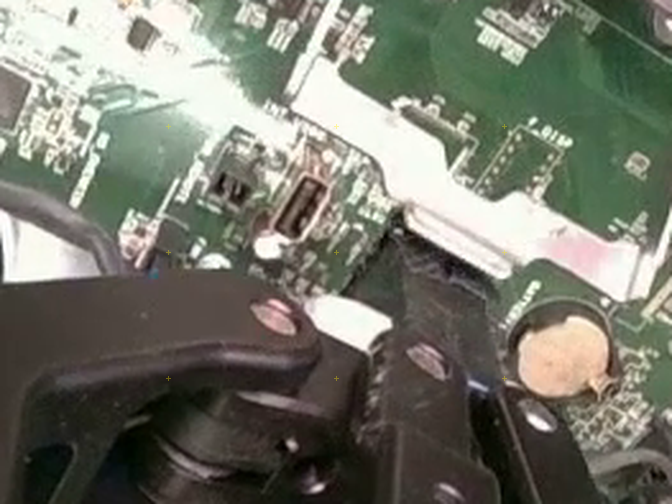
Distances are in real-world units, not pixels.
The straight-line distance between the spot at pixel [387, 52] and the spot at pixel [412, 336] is 7.1 cm.
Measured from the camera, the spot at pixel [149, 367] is 9.7 cm away.
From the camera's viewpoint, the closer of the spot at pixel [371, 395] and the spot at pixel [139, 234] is the spot at pixel [371, 395].
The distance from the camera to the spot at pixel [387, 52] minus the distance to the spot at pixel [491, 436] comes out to 5.8 cm.
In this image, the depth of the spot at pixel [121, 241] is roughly 20.6 cm.
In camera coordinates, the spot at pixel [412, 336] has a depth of 13.4 cm.
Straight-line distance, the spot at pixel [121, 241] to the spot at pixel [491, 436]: 10.2 cm.
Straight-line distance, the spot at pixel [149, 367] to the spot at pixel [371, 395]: 3.0 cm.
